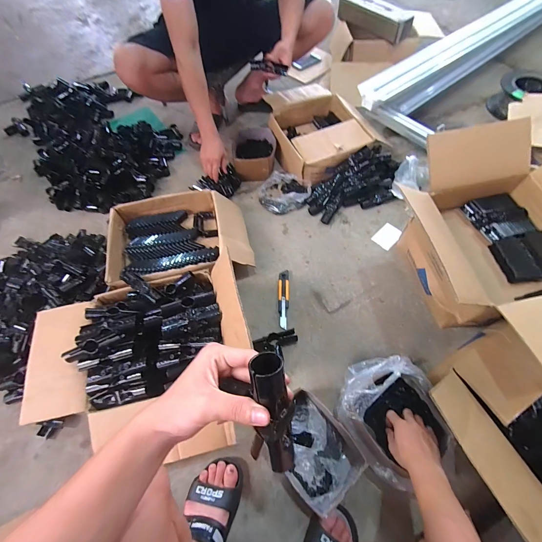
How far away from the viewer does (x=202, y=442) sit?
61.5 cm

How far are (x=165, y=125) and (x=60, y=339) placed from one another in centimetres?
101.7

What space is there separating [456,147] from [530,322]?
1.334ft

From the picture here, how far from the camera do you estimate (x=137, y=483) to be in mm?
280

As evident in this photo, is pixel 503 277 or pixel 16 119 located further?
pixel 16 119

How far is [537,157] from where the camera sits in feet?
3.25

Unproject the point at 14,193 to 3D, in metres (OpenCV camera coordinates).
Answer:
(-1.008, -0.304, 1.119)

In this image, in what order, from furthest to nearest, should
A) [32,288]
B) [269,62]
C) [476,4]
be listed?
[476,4] > [269,62] > [32,288]

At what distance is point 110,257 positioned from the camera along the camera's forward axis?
819 mm

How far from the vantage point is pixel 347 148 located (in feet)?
3.25

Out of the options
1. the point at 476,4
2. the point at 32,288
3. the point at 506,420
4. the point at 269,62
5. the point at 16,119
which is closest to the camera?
the point at 506,420

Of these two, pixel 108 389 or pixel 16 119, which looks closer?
pixel 108 389

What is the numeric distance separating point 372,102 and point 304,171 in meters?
0.36

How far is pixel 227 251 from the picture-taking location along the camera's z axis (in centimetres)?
66.3

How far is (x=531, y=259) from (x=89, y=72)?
211.4 cm

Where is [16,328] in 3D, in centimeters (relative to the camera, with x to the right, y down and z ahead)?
(-68.4, 15.4, 76.6)

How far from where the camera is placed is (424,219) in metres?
0.59

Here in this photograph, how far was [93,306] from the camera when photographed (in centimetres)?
73.6

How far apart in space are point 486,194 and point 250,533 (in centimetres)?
100.2

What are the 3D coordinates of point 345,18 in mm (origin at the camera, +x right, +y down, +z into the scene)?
(375, -1265, 1426)

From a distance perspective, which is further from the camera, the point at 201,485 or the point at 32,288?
the point at 32,288

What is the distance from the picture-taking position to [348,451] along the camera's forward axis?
2.185ft

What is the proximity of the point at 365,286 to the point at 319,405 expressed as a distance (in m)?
0.38
